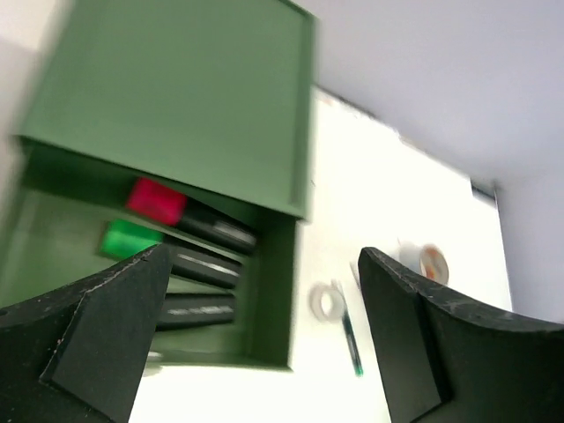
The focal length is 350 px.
**Question:** What's the straight distance from the green-capped marker located at (130,241) over to the pink-capped marker located at (157,201)? A rough figure will do. Tell me briefly.
**Answer:** Close to 34 mm.

**Question:** Would the green-capped marker located at (130,241) be more than 470 mm from the camera in this shot? (Y/N)
**Answer:** N

**Question:** Can you estimate how far the spot at pixel (492,332) is from the spot at pixel (481,394)? A rough figure will do. Tell me briefly.
**Answer:** approx 15 mm

**Question:** Depth of the pink-capped marker located at (157,201) from the viewer? A rough figure will do. Tell me briefly.
**Answer:** That's 254 mm.

**Question:** Measure how far the spot at pixel (240,279) and the spot at pixel (396,77) are from each other. A rough figure will do. Tell me briefly.
**Answer:** Roughly 494 mm.

**Question:** Compute the norm of the vector from the spot at pixel (243,229) to the spot at pixel (460,59). A rough figure will do. Tell me briefly.
**Answer:** About 492 mm.

**Question:** Depth reading at the spot at pixel (460,59)? A rough figure will do. Tell me briefly.
**Answer:** It's 550 mm away.

